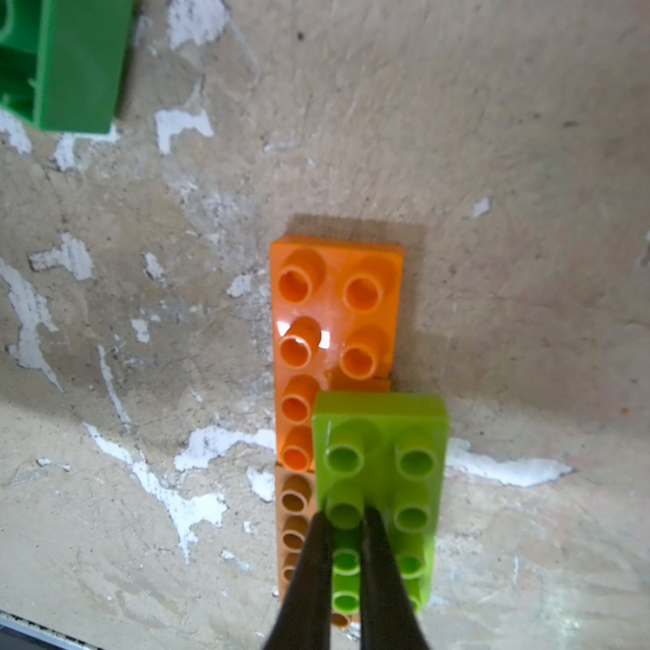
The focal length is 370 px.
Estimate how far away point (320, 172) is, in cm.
8.7
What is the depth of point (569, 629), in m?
0.126
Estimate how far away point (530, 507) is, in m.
0.110
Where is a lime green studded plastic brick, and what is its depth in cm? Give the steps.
Pixel: (381, 434)
Edge pixels: (318, 502), (439, 502)
Apparent size = 439 - 318 = 121 px
Physical size ~ 3.0 cm
Distance from the camera = focal length * physical size / apparent size = 370 * 3.0 / 121 = 9.2 cm
